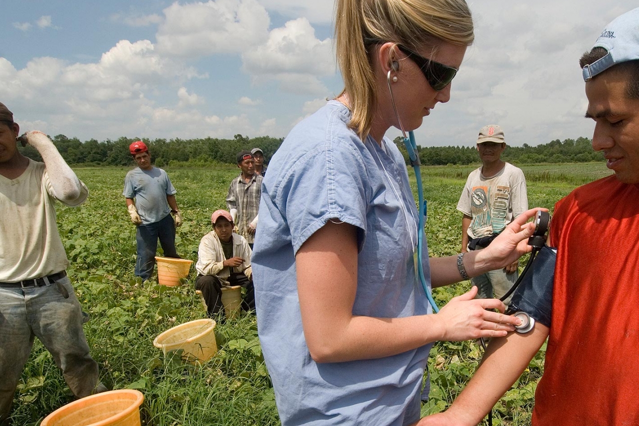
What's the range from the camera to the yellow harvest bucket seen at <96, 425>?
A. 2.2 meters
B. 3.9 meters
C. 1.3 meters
A.

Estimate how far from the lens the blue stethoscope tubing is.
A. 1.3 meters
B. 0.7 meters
A.

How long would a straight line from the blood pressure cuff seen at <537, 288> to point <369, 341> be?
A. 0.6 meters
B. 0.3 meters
B.

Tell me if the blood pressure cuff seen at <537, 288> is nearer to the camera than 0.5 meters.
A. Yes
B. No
B.

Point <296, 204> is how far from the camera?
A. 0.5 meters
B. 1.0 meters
B.

